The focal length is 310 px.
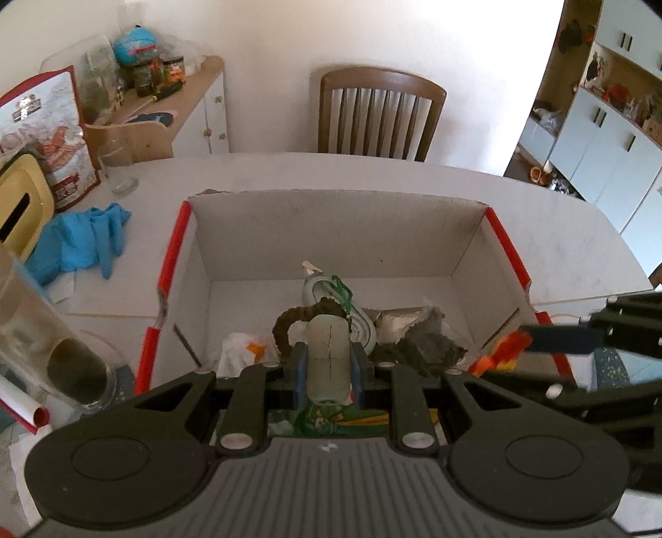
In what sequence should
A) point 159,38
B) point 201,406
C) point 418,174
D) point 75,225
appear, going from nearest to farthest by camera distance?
point 201,406
point 75,225
point 418,174
point 159,38

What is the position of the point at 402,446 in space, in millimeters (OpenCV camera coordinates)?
(16, 36, 57)

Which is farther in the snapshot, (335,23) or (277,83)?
(277,83)

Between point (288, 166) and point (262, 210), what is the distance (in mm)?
235

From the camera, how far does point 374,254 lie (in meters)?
0.304

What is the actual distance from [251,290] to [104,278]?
18.8 centimetres

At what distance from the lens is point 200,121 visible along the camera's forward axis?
0.653 metres

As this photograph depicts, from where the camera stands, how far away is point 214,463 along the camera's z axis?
5.2 centimetres

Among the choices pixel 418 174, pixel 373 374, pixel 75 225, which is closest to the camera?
pixel 373 374

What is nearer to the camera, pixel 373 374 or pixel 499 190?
pixel 373 374

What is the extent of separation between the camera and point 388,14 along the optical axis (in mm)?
736

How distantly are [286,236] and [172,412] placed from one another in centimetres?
22.2

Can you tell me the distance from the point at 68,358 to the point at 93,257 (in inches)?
6.80

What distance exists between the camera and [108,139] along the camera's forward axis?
0.408 m

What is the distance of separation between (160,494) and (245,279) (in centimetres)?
27.9

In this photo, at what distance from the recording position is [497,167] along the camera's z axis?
4.226ft

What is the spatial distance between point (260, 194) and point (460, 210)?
0.587 ft

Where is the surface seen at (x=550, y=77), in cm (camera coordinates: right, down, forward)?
(214.5, -190.9, 192.3)

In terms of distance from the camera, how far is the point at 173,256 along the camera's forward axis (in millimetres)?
195

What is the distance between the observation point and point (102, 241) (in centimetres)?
29.7

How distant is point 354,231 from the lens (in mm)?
279

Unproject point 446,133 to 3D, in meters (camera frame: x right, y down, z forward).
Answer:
(0.497, -0.597, 1.130)

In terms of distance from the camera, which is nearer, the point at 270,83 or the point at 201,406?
the point at 201,406
